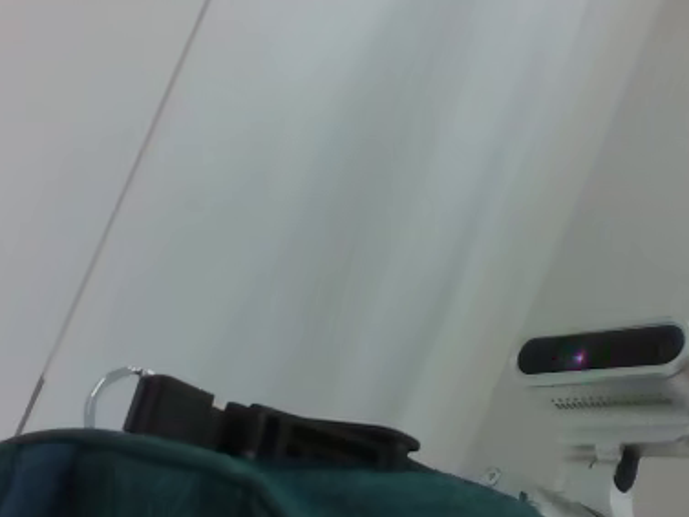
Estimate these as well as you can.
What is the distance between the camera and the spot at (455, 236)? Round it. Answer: roughly 47 in
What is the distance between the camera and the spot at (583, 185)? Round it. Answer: roughly 63 in
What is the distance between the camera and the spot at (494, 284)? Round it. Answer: roughly 55 in
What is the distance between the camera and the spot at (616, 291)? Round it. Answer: roughly 64 in
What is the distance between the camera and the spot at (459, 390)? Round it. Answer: roughly 57 in
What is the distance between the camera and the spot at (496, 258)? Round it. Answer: roughly 53 in
